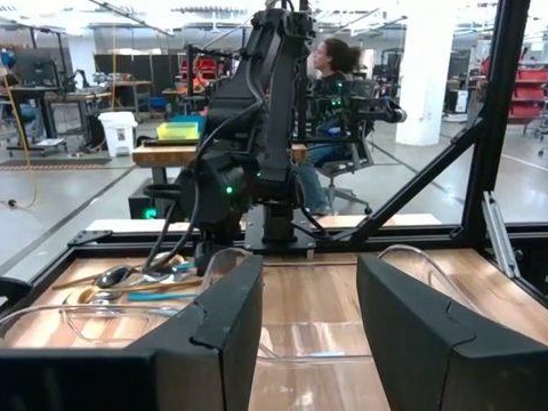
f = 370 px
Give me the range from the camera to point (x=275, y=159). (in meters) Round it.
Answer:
0.60m
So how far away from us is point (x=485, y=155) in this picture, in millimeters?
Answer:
626mm
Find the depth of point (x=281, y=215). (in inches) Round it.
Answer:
26in
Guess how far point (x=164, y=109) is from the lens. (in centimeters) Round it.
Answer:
517cm
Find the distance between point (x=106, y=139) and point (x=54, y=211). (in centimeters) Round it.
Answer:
222cm
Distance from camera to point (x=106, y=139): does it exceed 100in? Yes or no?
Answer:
yes
